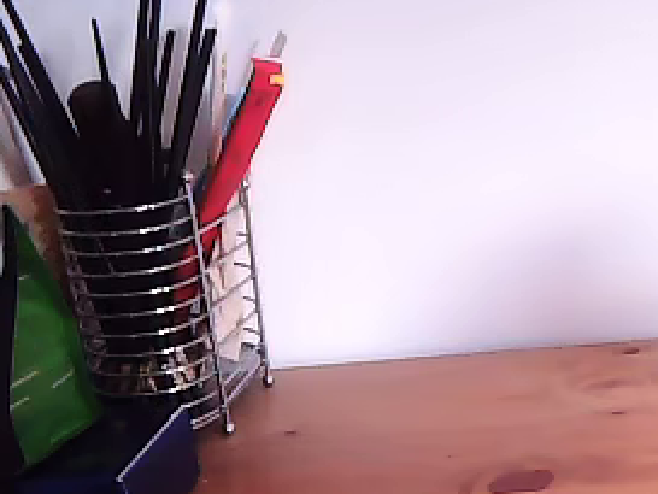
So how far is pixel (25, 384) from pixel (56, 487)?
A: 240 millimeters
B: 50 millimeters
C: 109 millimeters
B: 50 millimeters
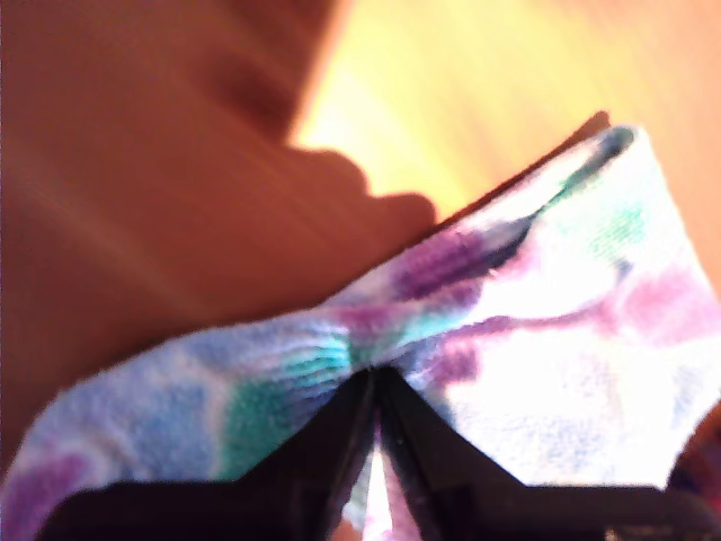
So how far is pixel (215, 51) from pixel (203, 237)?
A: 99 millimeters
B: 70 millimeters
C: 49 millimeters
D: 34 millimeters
D: 34 millimeters
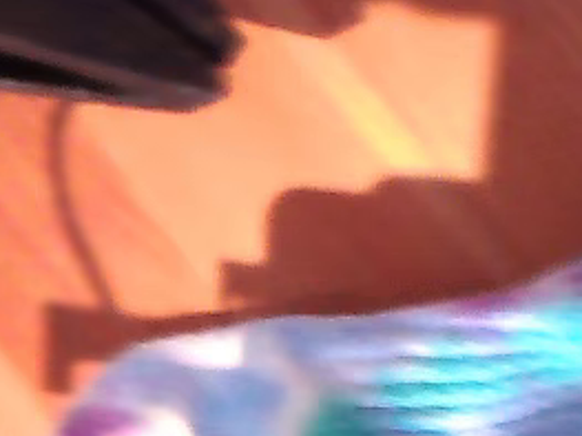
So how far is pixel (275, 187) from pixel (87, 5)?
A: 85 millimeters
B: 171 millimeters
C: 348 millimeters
A: 85 millimeters
